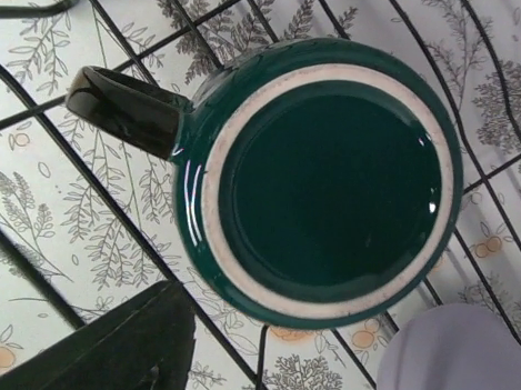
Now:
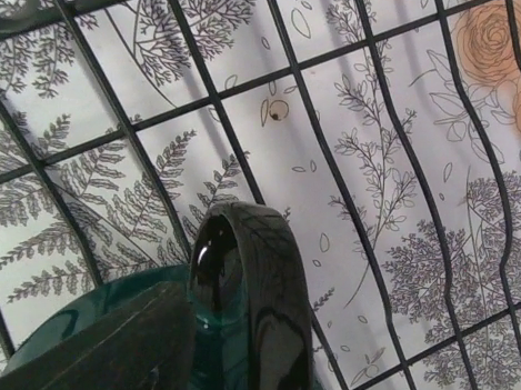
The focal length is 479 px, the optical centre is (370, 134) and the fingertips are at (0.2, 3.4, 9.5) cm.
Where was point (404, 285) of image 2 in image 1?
[494, 118]
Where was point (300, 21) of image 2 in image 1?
out of view
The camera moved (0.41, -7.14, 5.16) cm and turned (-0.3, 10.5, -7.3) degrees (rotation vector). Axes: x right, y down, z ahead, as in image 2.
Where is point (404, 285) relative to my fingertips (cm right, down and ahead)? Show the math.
Same point in image 1: (494, 118)
Lens distortion: small
Corrected for the turn = (494, 118) rotated by (0.3, -10.5, 7.3) degrees = (405, 126)
Shift in y = 126 - 285 = -159 px
Pixels from centre = 126 - 134 = -8 px
Depth = (focal length · move down - pixels from centre · move ahead) / shift = (479 · (-7.14) - (-8) · 5.16) / (-159) = (-3420.06 - (-41.28)) / (-159) = -3378.78 / (-159) = 21.3 cm
Right of the camera = (x - centre x) · depth / focal length = (404 - 370) · 21.3 / 479 = 1.5 cm
Down from the camera = (y - centre y) · depth / focal length = (285 - 134) · 21.3 / 479 = 6.7 cm
From the fingertips = (right, down, depth) - fingertips = (1.5, 6.7, 21.3) - (0.2, 3.4, 9.5) = (1.3, 3.3, 11.8) cm
If I closed now, would that point be between the fingertips? no
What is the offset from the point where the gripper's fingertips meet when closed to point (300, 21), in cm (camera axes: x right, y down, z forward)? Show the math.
Same point in image 1: out of view, so can't triangulate
Estimated depth ≈ 16.8 cm
Right of the camera = (x - centre x) · depth / focal length = (300 - 370) · 16.8 / 479 = -2.5 cm
Down from the camera = (y - centre y) · depth / focal length = (21 - 134) · 16.8 / 479 = -4.0 cm
From the fingertips = (right, down, depth) - fingertips = (-2.5, -4.0, 16.8) - (0.2, 3.4, 9.5) = (-2.7, -7.4, 7.3) cm
If I closed now, would that point be between the fingertips? no
